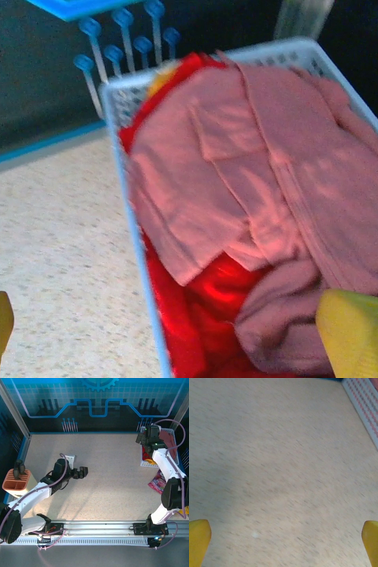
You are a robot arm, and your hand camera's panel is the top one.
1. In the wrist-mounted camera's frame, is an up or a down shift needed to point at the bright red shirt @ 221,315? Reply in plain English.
To line up on the bright red shirt @ 221,315, the camera view shows the gripper should go down.
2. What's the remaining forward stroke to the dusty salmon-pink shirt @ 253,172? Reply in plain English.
Projected onto the approach axis, the distance from the fingertips to the dusty salmon-pink shirt @ 253,172 comes to 161 mm.
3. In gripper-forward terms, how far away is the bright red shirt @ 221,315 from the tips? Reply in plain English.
The approach depth from the fingertips to the bright red shirt @ 221,315 is about 101 mm.
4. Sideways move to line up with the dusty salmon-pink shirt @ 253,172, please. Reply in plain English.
The left/right gap between the gripper fingers and the dusty salmon-pink shirt @ 253,172 measures 73 mm right.
